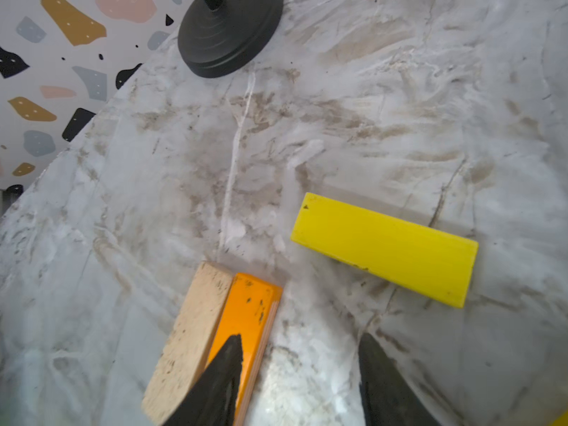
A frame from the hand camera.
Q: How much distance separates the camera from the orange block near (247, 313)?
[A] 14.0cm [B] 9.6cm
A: A
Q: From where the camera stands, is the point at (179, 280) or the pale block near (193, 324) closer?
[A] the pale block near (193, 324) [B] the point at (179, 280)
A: A
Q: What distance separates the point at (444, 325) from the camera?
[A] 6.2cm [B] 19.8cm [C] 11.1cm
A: C
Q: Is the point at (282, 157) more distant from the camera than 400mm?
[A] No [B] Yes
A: A
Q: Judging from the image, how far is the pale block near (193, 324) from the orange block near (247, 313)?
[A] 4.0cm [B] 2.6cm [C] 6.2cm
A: A
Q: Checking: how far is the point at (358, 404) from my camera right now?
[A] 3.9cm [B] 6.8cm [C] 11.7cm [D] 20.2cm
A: C
